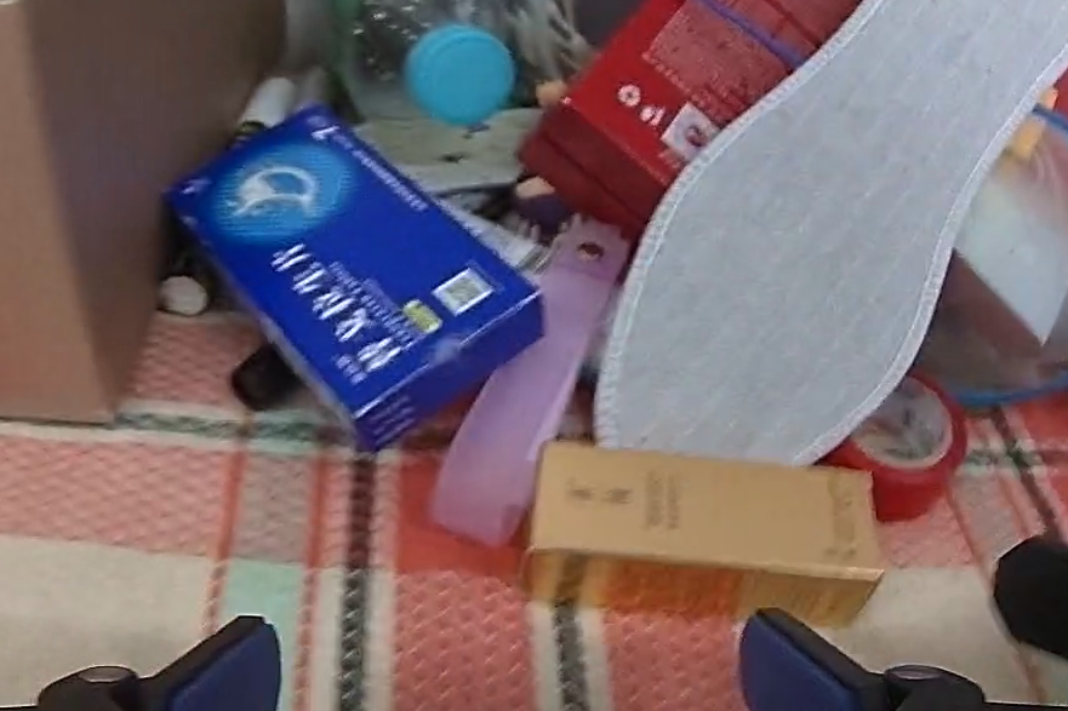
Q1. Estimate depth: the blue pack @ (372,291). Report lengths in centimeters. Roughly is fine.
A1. 22 centimeters.

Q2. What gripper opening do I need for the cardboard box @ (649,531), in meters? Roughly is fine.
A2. 0.04 meters.

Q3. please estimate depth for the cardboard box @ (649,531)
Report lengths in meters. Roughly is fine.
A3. 0.20 meters.

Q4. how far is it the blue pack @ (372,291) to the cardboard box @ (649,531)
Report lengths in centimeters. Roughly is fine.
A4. 9 centimeters.

